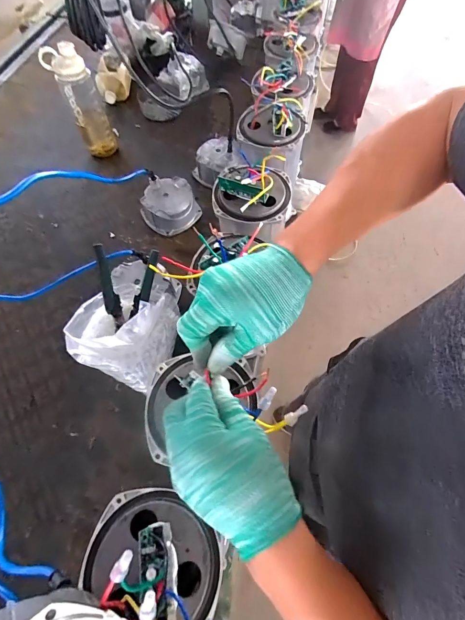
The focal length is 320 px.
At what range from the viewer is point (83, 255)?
0.794 m

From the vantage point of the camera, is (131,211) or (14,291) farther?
(131,211)

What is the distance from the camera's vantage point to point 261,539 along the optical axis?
24.3cm

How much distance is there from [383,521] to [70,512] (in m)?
0.529

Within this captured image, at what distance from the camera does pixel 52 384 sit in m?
0.657

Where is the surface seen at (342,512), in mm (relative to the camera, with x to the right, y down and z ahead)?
(101, 184, 292)

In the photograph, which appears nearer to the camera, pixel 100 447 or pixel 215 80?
pixel 100 447

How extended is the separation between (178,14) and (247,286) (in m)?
1.576

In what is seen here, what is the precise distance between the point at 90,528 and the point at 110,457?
0.346 feet

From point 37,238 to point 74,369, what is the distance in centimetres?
37.3

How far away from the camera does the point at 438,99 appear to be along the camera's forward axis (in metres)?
0.295

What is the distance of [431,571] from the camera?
0.198m

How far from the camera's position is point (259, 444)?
10.67 inches

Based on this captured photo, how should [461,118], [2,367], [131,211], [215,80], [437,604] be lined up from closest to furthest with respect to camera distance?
[437,604] → [461,118] → [2,367] → [131,211] → [215,80]

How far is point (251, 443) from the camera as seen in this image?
267mm

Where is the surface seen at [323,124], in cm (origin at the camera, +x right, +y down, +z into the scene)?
(67.9, -138.8, 231.4)

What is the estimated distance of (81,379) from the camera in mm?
656

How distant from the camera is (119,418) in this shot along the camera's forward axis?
2.011ft

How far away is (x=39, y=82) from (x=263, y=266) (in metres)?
1.394

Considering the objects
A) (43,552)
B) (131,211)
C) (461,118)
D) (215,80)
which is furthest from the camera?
(215,80)

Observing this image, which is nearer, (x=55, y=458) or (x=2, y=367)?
(x=55, y=458)

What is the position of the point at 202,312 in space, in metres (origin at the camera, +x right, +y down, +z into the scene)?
(-0.025, 0.002, 0.270)

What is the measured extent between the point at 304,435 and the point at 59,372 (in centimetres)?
50.9
